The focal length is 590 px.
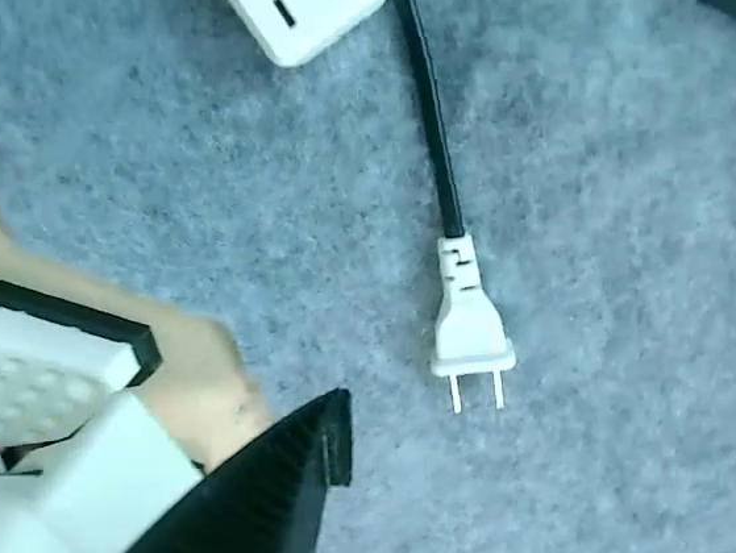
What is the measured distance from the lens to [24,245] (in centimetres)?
16.9

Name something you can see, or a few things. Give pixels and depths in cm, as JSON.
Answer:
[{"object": "white outlet socket", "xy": [298, 8], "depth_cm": 13.6}, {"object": "white two-prong plug", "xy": [470, 335], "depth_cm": 17.8}]

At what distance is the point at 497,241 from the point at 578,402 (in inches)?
2.56

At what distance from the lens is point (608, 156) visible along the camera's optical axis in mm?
155

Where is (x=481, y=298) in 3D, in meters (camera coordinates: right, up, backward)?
(0.033, -0.006, -0.172)

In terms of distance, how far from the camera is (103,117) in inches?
6.03

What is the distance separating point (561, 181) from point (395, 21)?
0.194ft

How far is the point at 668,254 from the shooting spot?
167mm

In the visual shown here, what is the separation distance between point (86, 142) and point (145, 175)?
0.016m

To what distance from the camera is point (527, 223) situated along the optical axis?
0.163 metres

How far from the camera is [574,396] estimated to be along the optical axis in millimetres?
189

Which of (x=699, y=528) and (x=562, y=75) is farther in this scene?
(x=699, y=528)

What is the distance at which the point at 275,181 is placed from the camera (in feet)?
0.522

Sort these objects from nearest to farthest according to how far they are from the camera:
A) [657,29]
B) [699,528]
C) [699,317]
[657,29] → [699,317] → [699,528]

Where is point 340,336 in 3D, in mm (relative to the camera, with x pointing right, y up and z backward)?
(-8, -18, -179)

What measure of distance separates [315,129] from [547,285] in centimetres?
7.9

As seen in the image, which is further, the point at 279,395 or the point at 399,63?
the point at 279,395

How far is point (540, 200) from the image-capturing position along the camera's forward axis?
16.1 centimetres
